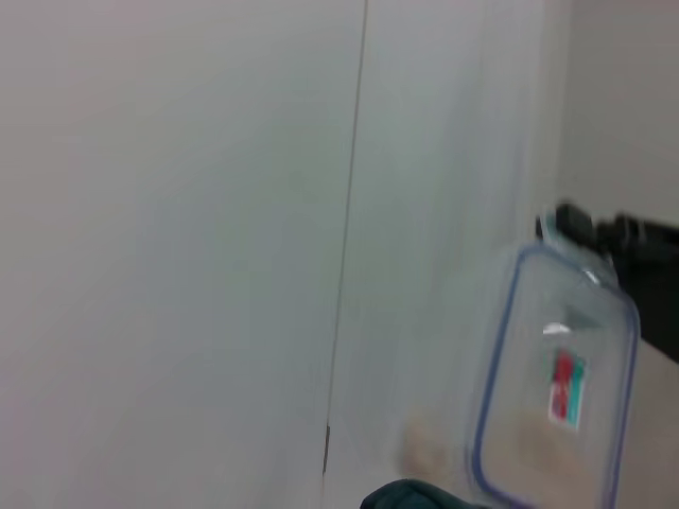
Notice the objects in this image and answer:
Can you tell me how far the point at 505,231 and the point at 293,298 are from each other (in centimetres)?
66.6

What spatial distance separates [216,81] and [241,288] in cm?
14.4

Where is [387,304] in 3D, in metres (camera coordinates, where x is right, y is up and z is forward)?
(0.060, -0.051, 0.703)

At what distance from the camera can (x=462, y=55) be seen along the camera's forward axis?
2.804 ft

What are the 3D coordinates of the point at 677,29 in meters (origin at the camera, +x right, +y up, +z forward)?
(0.613, 0.408, 1.158)

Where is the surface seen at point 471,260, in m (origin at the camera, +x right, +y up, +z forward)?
(0.210, -0.004, 0.975)

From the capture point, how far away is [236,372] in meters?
0.466

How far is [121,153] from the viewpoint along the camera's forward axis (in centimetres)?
35.4

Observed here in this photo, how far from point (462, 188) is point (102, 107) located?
0.636 metres

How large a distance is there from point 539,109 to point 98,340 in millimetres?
956

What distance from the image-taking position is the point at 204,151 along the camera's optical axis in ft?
1.358

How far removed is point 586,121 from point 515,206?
0.259 meters

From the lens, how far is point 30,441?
319 millimetres

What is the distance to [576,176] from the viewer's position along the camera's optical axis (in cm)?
123.1

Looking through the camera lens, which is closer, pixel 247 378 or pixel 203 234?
pixel 203 234

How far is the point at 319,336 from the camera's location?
22.50 inches

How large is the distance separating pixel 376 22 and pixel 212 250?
31.4 cm

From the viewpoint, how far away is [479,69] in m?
0.918

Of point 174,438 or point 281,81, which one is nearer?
point 174,438

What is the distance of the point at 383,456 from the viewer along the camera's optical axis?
728 millimetres

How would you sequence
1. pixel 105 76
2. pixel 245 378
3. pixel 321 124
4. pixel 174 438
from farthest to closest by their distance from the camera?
1. pixel 321 124
2. pixel 245 378
3. pixel 174 438
4. pixel 105 76

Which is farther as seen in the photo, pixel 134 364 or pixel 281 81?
pixel 281 81

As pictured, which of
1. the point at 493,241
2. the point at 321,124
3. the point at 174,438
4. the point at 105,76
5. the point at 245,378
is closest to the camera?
the point at 105,76
